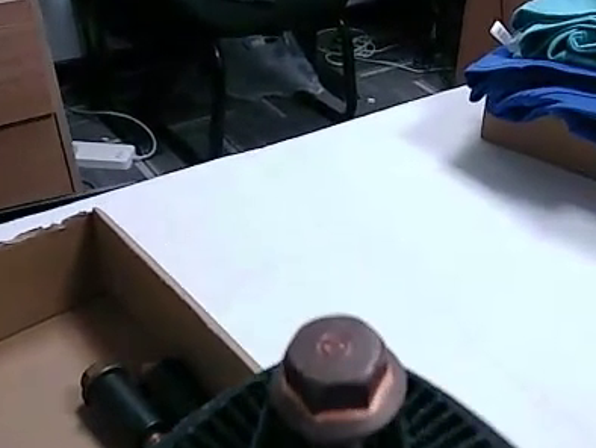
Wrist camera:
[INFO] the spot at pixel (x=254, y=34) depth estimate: 141.4 cm
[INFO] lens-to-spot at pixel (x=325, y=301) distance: 34.0 cm
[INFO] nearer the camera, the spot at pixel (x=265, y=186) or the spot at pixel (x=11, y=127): the spot at pixel (x=265, y=186)
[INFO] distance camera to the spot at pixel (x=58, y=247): 31.2 cm
